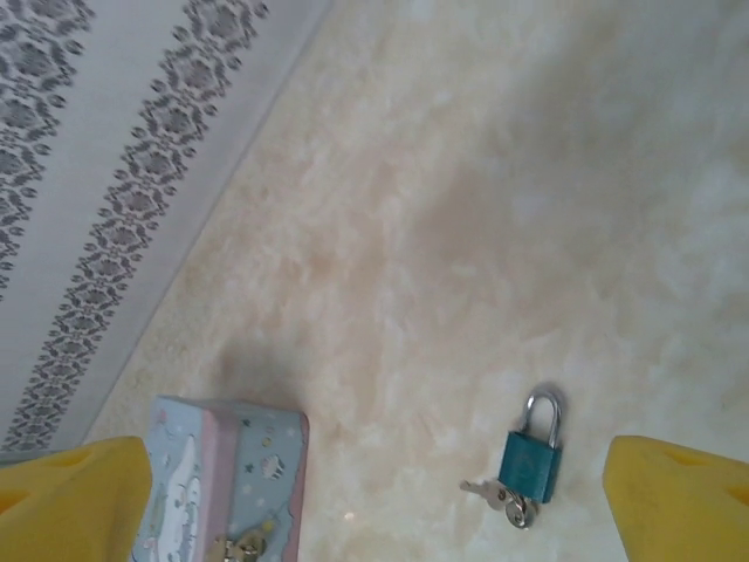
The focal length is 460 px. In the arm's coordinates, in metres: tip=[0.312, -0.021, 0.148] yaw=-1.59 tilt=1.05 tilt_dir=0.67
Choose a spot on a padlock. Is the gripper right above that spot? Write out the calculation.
Padlock: pixel (529, 463)
Going straight down, the gripper lands at: (638, 438)
Gap right in the picture ≈ -0.045 m
Gap up in the picture ≈ -0.011 m
Picture right, in the arm's axes = (cos(yaw), sin(yaw)) = (cos(-1.59), sin(-1.59)) = (-0.019, -1.000)
Picture up, in the arm's axes = (-sin(yaw), cos(yaw)) = (1.000, -0.019)
Move = gap right × picture right + gap up × picture up = -0.045 × (-0.019, -1.000) + (-0.011) × (1.000, -0.019) = (-0.010, 0.045) m
New position = tip + move = (0.312, -0.021) + (-0.010, 0.045) = (0.302, 0.024) m
Distance to move = √((-0.010)² + 0.045²) = 0.046 m
Lined up (within 0.02 m)? 0.046 ≥ 0.02, so no
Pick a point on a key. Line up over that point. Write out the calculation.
Key: pixel (502, 498)
Going straight down, the gripper lands at: (638, 438)
Gap right in the picture ≈ -0.065 m
Gap up in the picture ≈ -0.028 m
Picture right, in the arm's axes = (cos(yaw), sin(yaw)) = (cos(-1.59), sin(-1.59)) = (-0.019, -1.000)
Picture up, in the arm's axes = (-sin(yaw), cos(yaw)) = (1.000, -0.019)
Move = gap right × picture right + gap up × picture up = -0.065 × (-0.019, -1.000) + (-0.028) × (1.000, -0.019) = (-0.027, 0.066) m
New position = tip + move = (0.312, -0.021) + (-0.027, 0.066) = (0.285, 0.045) m
Distance to move = √((-0.027)² + 0.066²) = 0.071 m
Lined up before moving (within 0.02 m)? 0.071 ≥ 0.02, so no
